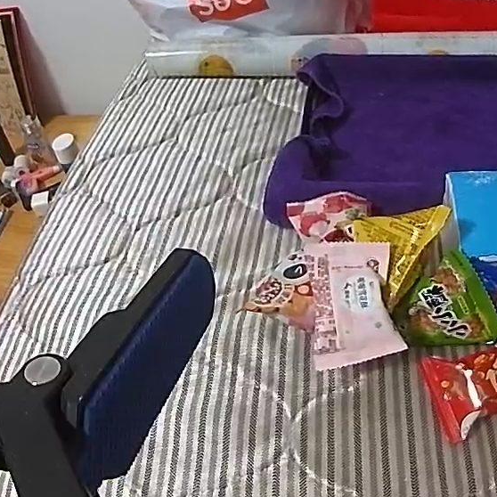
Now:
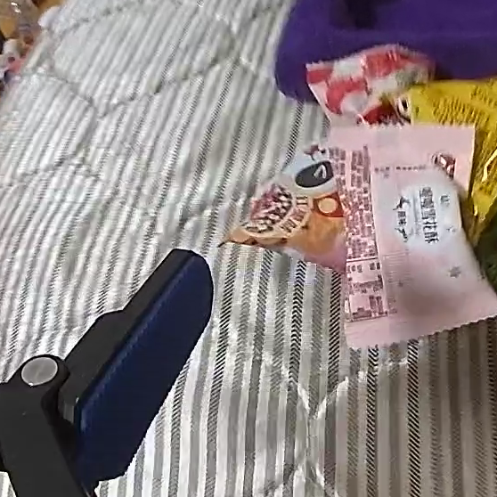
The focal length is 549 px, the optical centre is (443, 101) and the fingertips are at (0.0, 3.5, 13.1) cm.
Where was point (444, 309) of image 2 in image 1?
[373, 346]
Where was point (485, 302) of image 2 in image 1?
[398, 343]
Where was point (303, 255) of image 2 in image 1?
[288, 319]
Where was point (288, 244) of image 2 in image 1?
[279, 312]
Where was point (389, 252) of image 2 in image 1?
[340, 314]
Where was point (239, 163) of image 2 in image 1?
[240, 267]
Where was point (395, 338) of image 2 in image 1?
[344, 364]
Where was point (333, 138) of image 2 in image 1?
[306, 250]
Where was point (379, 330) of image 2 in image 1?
[335, 359]
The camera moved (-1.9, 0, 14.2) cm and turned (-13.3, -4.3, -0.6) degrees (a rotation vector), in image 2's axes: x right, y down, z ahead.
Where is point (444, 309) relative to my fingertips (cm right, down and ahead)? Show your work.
Same point in image 1: (373, 346)
Lens distortion: too large to triangulate
Depth by eye ~ 17.3 cm
Right of the camera ~ 0.0 cm
Down from the camera ~ 6.9 cm
Offset = (right, down, depth) - fingertips = (0.0, 6.9, 17.3) - (0.0, 3.5, 13.1) = (0.0, 3.4, 4.2) cm
Would closing now pinch that exact spot? no
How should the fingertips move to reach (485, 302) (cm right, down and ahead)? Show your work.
Same point in image 1: (398, 343)
Lens distortion: too large to triangulate
Depth by eye ~ 17.4 cm
Right of the camera ~ 1.4 cm
Down from the camera ~ 6.7 cm
Offset = (right, down, depth) - fingertips = (1.4, 6.7, 17.4) - (0.0, 3.5, 13.1) = (1.4, 3.2, 4.3) cm
Would closing now pinch that exact spot? no
